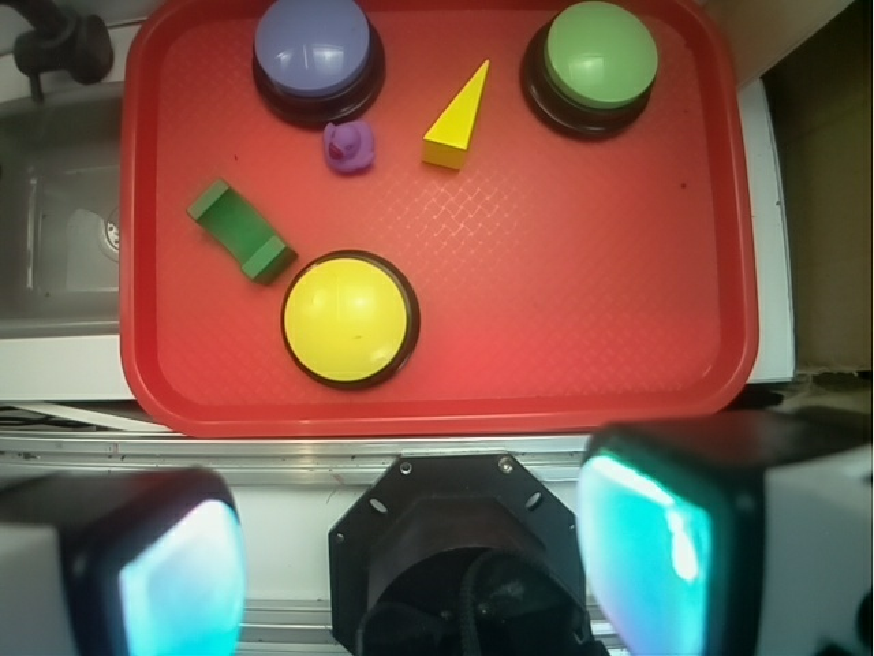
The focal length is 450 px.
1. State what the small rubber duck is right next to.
The duck is right next to the blue-purple button.
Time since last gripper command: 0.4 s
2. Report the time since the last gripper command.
0.4 s
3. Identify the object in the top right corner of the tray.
It is a round light green push button with a black base.
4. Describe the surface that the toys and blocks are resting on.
They are resting on a red plastic tray with a textured base and raised rim.
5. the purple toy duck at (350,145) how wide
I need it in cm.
3.1 centimeters
